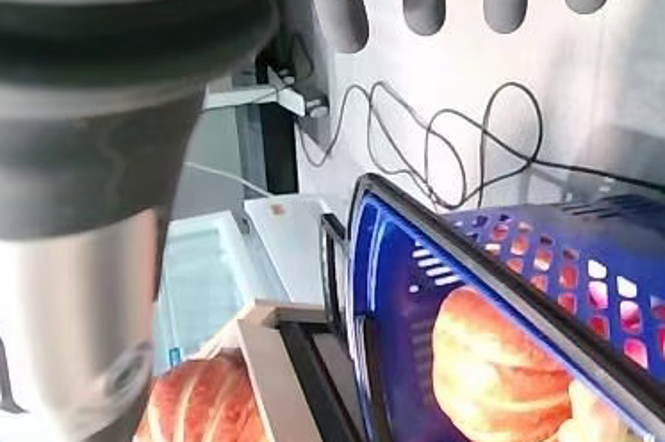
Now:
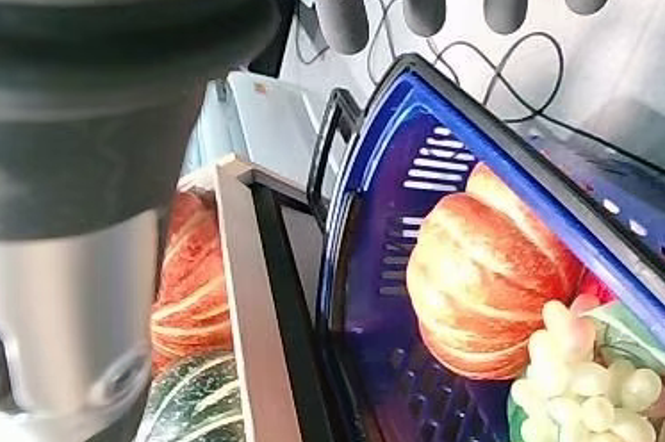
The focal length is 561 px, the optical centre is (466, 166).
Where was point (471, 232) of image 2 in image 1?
[476, 332]
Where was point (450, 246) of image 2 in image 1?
[461, 352]
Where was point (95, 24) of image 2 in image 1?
on the gripper
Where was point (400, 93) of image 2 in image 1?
[370, 214]
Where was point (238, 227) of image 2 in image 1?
[271, 376]
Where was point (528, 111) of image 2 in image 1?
[522, 160]
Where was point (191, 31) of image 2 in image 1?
on the gripper
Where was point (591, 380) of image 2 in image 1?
out of view
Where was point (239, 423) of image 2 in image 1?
out of view
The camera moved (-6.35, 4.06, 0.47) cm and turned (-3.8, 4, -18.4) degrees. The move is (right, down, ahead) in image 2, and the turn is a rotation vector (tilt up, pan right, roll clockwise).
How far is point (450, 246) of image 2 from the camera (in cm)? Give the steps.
Same point in image 1: (461, 352)
Lens distortion: small
With the camera's turn undone = (461, 352) rotated by (3.8, -4, 18.4) degrees = (371, 296)
Shift in x = 371 - 450 = -79 px
Pixels from centre = 371 - 466 = -95 px
Depth = (focal length * move right - pixels from centre * move ahead) / shift = (561 * (-6.35) - (-95) * 0.47) / (-79) = (-3562.35 - (-44.65)) / (-79) = -3517.7 / (-79) = 44.5 cm
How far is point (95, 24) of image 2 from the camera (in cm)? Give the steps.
Same point in image 1: it moves with the camera, so can't triangulate
Depth ~ 5.0 cm
